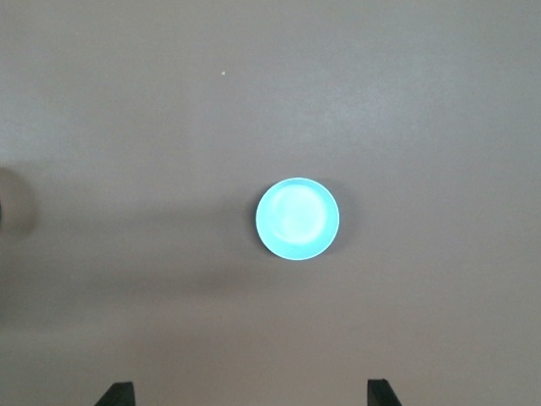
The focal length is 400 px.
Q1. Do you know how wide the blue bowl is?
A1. 12.1 centimetres

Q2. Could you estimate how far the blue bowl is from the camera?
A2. 59.7 centimetres

